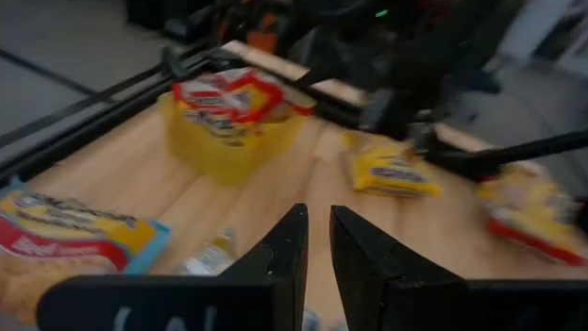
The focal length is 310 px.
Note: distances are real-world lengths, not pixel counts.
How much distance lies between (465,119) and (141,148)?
3086mm

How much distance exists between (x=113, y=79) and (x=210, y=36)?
2.332 ft

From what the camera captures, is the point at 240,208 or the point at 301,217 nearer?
the point at 301,217

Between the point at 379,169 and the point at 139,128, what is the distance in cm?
32.3

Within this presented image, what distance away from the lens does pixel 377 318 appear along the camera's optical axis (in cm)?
6.4

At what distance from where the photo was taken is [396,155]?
429mm

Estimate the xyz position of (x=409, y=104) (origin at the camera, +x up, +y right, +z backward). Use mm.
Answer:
(100, 187, -496)

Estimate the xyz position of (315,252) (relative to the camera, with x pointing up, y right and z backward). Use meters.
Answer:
(-0.093, 0.023, -0.326)

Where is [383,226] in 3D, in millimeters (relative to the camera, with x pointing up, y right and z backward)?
(-78, 114, -387)

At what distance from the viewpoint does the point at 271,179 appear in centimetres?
39.4

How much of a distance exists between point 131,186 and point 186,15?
8.714 ft

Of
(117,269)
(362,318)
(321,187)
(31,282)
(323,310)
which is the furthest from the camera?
(321,187)

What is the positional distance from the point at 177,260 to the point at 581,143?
1.838ft

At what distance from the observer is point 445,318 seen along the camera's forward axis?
0.04 metres

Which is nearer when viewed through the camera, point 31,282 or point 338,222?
point 338,222

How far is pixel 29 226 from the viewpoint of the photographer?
0.733ft

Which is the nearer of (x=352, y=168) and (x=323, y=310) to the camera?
(x=323, y=310)

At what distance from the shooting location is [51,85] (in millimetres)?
1744

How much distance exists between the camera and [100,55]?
84.00 inches

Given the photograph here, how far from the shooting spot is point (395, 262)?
0.211 ft

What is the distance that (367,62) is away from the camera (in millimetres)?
333

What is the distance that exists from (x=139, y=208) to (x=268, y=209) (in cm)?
13.6

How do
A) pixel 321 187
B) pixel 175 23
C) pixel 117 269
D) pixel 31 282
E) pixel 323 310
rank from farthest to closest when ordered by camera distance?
pixel 175 23 → pixel 321 187 → pixel 323 310 → pixel 117 269 → pixel 31 282
